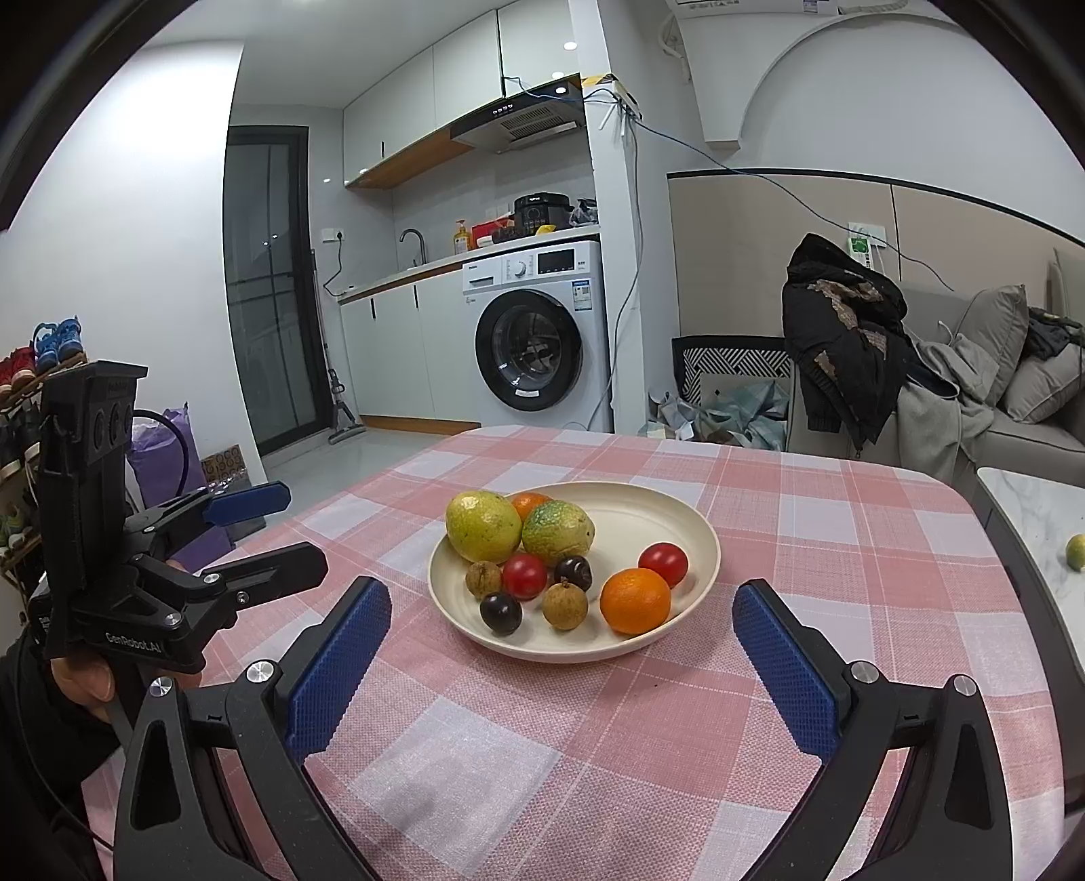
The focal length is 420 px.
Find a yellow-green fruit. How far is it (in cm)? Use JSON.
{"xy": [483, 524], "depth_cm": 29.0}
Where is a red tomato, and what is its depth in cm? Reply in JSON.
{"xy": [664, 558], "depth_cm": 26.4}
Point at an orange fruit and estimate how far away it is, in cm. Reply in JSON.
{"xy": [635, 600], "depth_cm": 22.6}
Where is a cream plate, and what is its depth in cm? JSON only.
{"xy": [630, 518], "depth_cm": 35.6}
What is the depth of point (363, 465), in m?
2.121
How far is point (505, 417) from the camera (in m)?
2.031
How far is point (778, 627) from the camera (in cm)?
8.0
